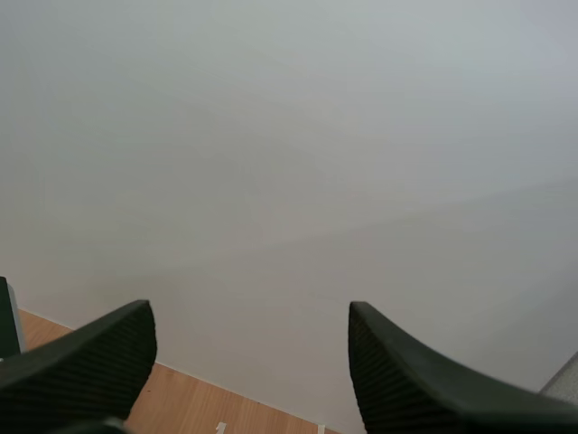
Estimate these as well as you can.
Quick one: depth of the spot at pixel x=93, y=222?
The spot at pixel x=93, y=222 sits about 0.496 metres away.
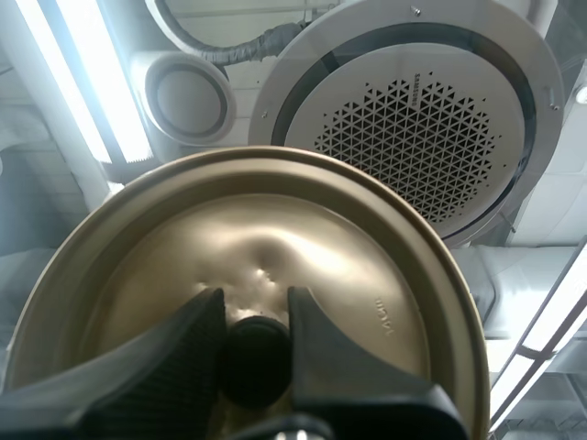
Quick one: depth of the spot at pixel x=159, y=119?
The spot at pixel x=159, y=119 sits about 1.247 metres away.
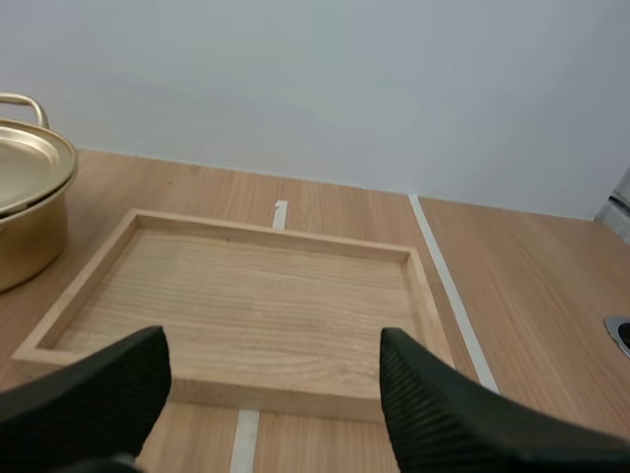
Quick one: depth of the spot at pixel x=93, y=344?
The spot at pixel x=93, y=344 sits about 0.237 metres away.
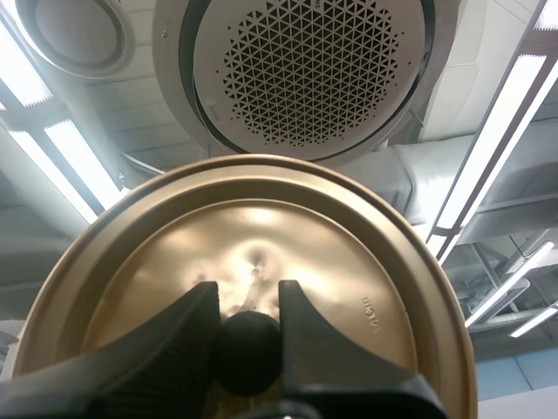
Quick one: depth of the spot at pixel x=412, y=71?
The spot at pixel x=412, y=71 sits about 1.087 metres away.
